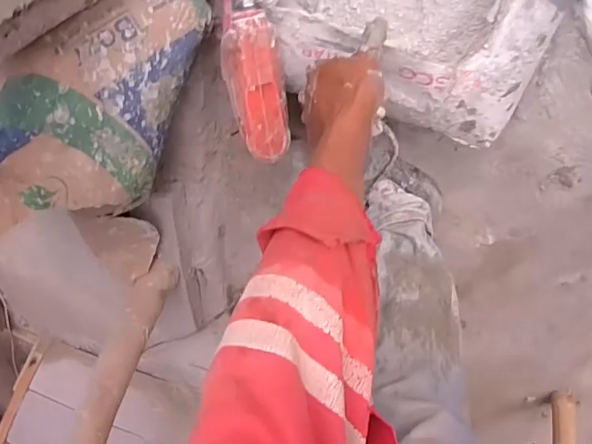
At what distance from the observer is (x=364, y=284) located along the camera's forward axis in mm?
311

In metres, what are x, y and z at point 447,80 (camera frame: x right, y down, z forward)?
(0.153, -0.152, 0.489)

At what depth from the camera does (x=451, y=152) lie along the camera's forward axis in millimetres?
705

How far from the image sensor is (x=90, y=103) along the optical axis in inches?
19.29

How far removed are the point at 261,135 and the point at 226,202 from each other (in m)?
0.377

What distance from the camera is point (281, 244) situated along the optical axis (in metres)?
0.316

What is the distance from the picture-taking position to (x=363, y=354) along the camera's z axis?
0.928ft

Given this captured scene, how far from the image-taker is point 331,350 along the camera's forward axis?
0.261 m

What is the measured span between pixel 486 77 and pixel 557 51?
0.163 m

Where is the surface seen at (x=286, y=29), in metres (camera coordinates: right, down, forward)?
(-0.019, -0.210, 0.510)

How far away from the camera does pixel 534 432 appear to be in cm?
124.2

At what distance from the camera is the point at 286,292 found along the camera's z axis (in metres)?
0.283

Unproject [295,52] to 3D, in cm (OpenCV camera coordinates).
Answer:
(-0.8, -19.0, 53.2)

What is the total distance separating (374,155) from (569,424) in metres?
0.818

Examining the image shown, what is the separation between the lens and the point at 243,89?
0.502 meters
